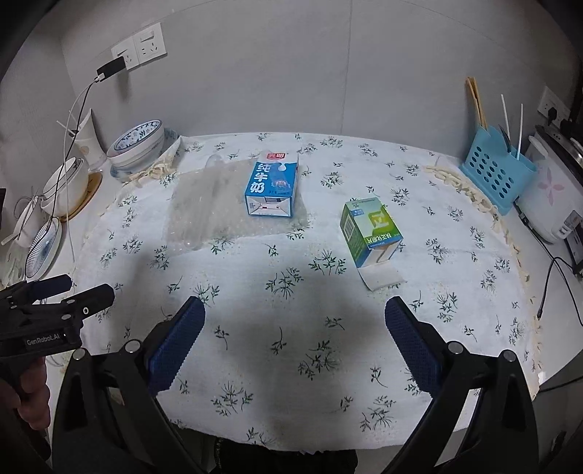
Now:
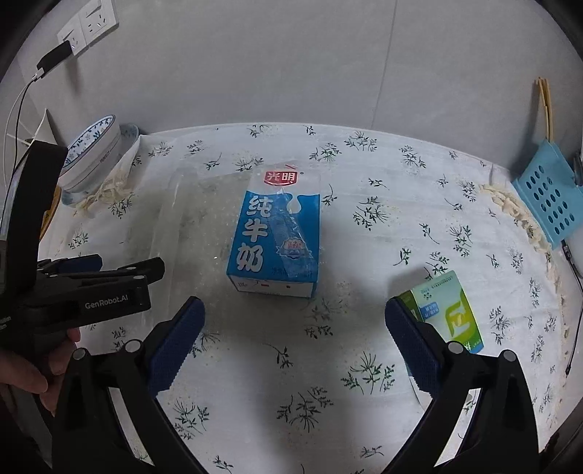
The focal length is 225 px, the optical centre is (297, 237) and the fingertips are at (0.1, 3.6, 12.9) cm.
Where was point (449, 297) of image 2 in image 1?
[372, 208]
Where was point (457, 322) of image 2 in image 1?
[378, 220]
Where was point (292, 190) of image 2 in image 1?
[281, 161]
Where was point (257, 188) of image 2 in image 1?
[262, 160]
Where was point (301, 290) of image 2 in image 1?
[285, 210]
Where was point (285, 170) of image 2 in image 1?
[278, 153]
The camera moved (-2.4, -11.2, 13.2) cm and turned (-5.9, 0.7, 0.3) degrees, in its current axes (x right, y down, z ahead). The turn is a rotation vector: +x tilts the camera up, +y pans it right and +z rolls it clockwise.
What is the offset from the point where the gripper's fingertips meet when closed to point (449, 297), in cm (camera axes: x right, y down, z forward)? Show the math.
Same point in image 1: (372, 208)
Lens distortion: too large to triangulate
Estimated depth ≈ 13.9 cm
Right of the camera ≈ 11.7 cm
Down from the camera ≈ 4.6 cm
Offset = (right, down, depth) - fingertips = (11.7, 4.6, 13.9) - (0.1, 3.6, 12.9) = (11.6, 1.0, 1.0) cm
Between the fingers? no
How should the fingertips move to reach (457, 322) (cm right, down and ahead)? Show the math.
Same point in image 1: (378, 220)
Lens distortion: too large to triangulate
Estimated depth ≈ 12.9 cm
Right of the camera ≈ 12.2 cm
Down from the camera ≈ 6.4 cm
Offset = (right, down, depth) - fingertips = (12.2, 6.4, 12.9) - (0.1, 3.6, 12.9) = (12.1, 2.8, 0.0) cm
Between the fingers? no
